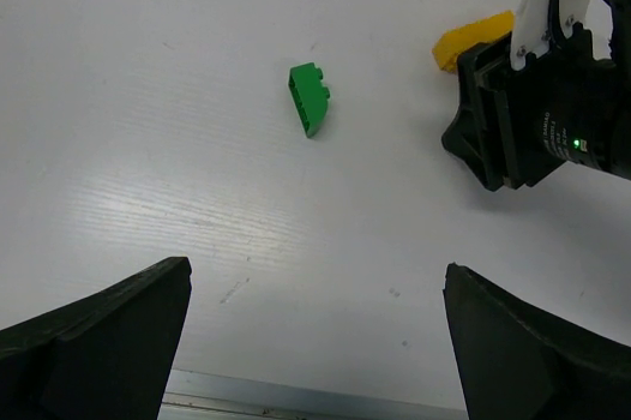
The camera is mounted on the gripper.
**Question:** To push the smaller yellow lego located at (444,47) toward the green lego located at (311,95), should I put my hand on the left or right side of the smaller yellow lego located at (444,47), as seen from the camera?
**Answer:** Right

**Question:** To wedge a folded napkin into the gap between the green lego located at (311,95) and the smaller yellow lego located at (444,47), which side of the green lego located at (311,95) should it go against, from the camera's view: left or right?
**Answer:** Right

